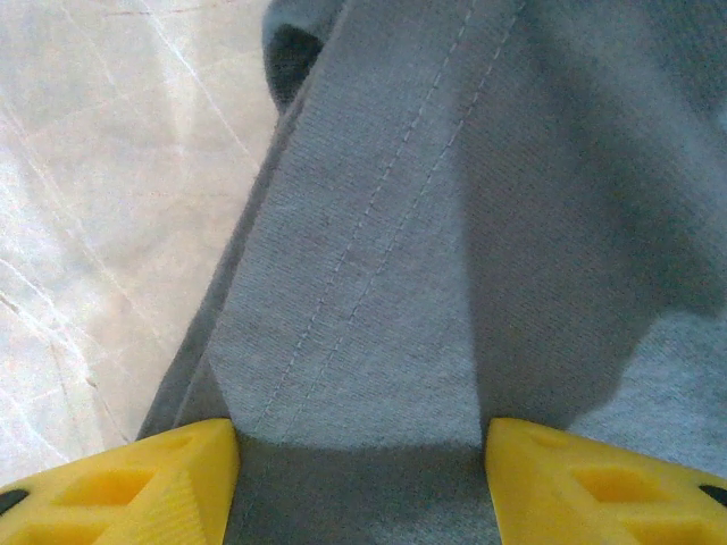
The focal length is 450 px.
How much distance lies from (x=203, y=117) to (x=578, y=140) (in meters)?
0.071

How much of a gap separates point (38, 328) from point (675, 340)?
0.132m

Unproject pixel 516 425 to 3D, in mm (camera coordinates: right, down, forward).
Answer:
(30, 29, 85)

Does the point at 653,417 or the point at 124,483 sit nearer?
the point at 124,483

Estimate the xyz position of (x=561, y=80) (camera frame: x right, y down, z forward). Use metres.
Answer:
(0.035, -0.034, 0.077)

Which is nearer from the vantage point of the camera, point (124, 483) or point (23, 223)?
point (124, 483)

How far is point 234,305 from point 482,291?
0.047 metres

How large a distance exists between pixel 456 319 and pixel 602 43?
0.054m

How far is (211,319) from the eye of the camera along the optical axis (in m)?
0.090

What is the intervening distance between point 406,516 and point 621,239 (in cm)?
7.2

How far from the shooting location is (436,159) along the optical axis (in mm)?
79

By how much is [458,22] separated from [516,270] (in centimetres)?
4.5

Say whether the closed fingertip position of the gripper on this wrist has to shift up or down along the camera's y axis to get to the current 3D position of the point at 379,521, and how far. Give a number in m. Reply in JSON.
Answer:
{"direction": "down", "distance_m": 0.019}

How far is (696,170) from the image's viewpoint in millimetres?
77

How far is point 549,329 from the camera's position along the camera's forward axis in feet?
0.284

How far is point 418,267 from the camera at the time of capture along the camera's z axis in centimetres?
8.4

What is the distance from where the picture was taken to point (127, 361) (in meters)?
0.096

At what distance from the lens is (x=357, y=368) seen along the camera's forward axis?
0.087 meters

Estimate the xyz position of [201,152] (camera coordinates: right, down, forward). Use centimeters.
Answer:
(-3.1, -2.4, 8.9)

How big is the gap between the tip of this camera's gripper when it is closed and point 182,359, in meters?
0.041

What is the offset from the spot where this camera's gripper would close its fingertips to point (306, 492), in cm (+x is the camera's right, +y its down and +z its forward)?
(-1.2, 1.1, 0.1)

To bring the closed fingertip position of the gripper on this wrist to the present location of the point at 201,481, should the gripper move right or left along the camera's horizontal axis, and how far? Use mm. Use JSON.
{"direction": "left", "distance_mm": 27}

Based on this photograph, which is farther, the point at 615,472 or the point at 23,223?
the point at 23,223

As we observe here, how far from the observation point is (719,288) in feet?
0.268

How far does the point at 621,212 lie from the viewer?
0.271 ft
